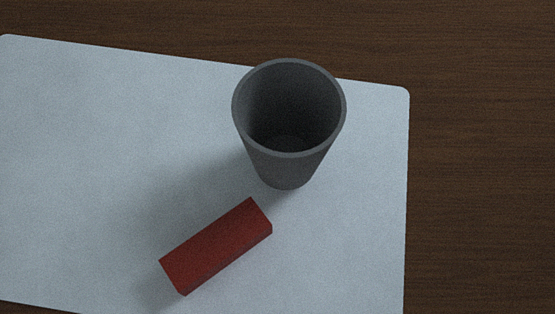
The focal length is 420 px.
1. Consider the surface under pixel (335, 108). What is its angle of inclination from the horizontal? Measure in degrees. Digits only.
83
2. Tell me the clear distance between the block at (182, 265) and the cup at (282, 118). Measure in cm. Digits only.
1.6
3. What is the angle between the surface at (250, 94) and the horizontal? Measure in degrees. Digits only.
83
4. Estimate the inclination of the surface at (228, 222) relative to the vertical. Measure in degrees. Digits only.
90
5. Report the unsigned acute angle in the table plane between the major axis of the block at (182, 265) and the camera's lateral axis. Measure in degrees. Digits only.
37
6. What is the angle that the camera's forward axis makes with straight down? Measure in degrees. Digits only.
24
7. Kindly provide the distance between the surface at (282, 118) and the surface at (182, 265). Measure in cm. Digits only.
12.0
